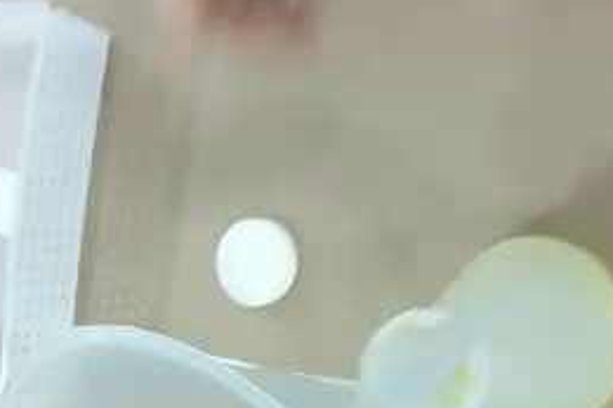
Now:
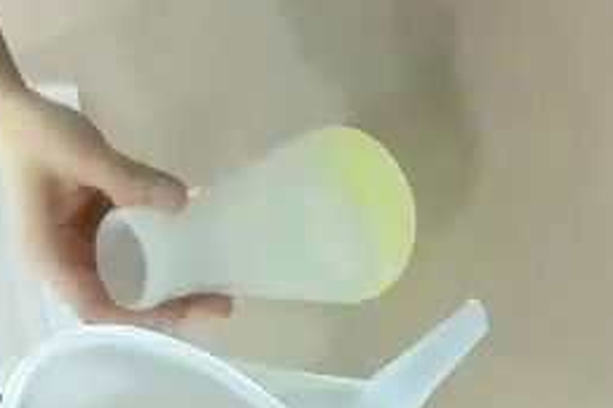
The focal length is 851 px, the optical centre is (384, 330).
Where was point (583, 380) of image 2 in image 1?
out of view
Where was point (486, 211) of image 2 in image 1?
out of view
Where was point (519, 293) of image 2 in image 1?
out of view
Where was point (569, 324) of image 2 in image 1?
out of view
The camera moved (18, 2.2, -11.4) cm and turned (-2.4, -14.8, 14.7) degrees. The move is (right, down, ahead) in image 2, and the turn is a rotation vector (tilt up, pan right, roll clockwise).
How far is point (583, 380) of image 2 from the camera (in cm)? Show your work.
Match in image 1: out of view, so can't triangulate
Depth ≈ 48.7 cm
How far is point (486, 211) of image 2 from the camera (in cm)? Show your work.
Match in image 1: out of view, so can't triangulate
Depth ≈ 49.8 cm
